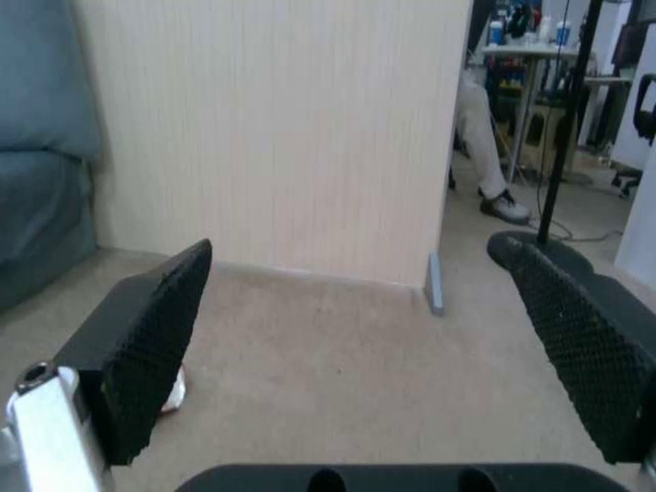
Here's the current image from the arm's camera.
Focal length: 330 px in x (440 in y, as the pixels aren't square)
**What's the depth of the surface at [18, 245] in this frame?
[1] 500 mm
[2] 886 mm
[3] 1570 mm
[4] 2782 mm**
2

**How far are the surface at [102, 62] and the surface at [604, 107] from each other?
[1] 5515 mm
[2] 11690 mm**
1

**Camera-to-surface at [394, 22] range?
[1] 3987 mm
[2] 943 mm
[3] 458 mm
[4] 1939 mm**
2

**From this vantage point, how far off is the surface at [604, 107]?
[1] 3044 mm
[2] 4317 mm**
2

**depth from camera for the surface at [397, 441]
[1] 487 mm
[2] 685 mm**
2

**Which is nearer to us in this shot, the surface at [288, 374] or the surface at [235, 234]?
[1] the surface at [288, 374]
[2] the surface at [235, 234]**
1

**From the surface at [18, 245], how far is the surface at [235, 234]?
[1] 1170 mm
[2] 2336 mm
[3] 586 mm**
3

**How far from the camera would you say the surface at [102, 62] is?
[1] 1048 mm
[2] 1535 mm
[3] 3293 mm
[4] 2248 mm**
1

